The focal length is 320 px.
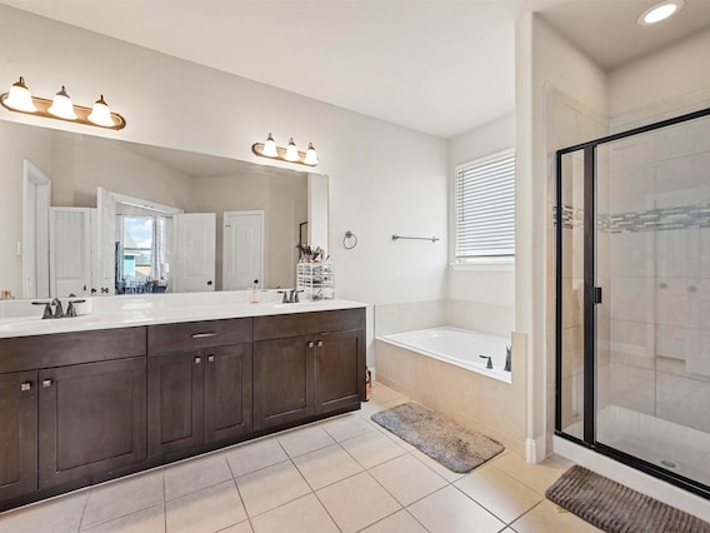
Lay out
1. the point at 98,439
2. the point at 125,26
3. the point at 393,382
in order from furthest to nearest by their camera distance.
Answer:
the point at 393,382 → the point at 125,26 → the point at 98,439

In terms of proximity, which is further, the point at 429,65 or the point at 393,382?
the point at 393,382

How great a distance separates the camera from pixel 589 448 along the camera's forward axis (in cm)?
189

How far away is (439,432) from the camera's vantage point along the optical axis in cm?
224

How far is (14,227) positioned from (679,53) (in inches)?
168

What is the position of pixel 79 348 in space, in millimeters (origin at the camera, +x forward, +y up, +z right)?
(1608, -409, -1377)

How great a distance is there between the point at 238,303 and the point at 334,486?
4.73 ft

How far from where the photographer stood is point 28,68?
6.17ft

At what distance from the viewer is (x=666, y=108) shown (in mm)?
2199

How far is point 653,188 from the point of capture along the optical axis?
2.14 metres

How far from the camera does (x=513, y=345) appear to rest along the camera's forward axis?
203cm

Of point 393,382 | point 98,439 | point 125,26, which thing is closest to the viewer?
point 98,439

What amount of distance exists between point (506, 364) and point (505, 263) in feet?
3.27

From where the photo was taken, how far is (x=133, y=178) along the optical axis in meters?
2.19

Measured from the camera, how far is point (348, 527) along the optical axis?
1.44 m

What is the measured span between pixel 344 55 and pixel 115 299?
7.45 feet

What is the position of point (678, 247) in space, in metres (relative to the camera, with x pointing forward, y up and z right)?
(2.07, 0.12, 2.06)

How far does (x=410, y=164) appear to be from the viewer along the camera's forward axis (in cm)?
348

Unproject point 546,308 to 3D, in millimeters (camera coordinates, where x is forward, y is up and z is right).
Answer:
(2036, -264, 1207)

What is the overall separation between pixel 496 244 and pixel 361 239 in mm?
1375

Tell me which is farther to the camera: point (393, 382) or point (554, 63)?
point (393, 382)

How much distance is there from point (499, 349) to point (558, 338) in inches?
41.9

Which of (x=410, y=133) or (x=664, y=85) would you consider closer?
(x=664, y=85)
